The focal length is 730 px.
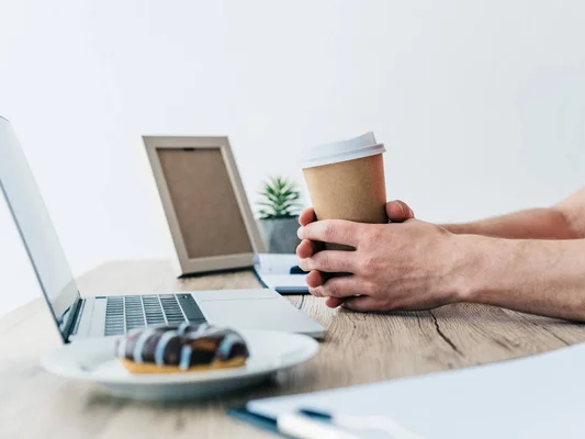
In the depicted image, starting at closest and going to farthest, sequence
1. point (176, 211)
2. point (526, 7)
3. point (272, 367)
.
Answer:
point (272, 367), point (176, 211), point (526, 7)

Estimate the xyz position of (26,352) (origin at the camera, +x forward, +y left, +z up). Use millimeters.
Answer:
(810, 297, -149)

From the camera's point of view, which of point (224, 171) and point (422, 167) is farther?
point (422, 167)

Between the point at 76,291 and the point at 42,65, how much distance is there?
71.3 inches

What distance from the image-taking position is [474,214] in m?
2.68

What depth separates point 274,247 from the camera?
5.94 ft

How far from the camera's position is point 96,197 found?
2679 millimetres

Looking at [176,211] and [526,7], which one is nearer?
[176,211]

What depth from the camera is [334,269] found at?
101 centimetres

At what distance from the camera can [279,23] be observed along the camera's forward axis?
2.68 metres

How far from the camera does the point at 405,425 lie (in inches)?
17.1

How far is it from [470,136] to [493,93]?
6.9 inches

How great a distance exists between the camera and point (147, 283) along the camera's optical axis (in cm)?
148

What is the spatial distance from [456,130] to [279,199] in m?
1.10

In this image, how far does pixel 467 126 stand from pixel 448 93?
138mm

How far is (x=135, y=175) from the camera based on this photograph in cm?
269

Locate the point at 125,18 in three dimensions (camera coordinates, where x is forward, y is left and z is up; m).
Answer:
(2.66, 0.61, 0.74)

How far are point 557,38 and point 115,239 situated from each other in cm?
177

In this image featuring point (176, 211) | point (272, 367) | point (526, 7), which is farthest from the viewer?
point (526, 7)

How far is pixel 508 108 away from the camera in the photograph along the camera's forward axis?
104 inches

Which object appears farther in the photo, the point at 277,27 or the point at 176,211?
the point at 277,27

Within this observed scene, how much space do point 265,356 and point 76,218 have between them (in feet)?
7.19

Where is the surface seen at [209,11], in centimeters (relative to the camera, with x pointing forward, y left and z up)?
(268, 31, 77)
